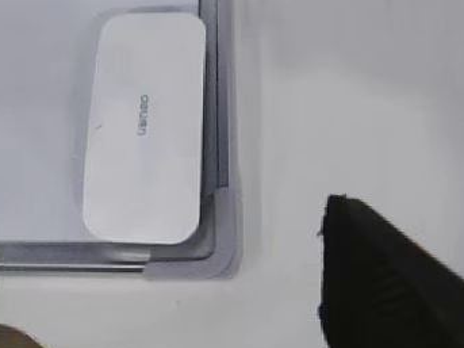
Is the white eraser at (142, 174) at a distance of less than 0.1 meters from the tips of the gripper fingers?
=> no
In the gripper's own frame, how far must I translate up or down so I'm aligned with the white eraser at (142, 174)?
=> down: 0.102 meters
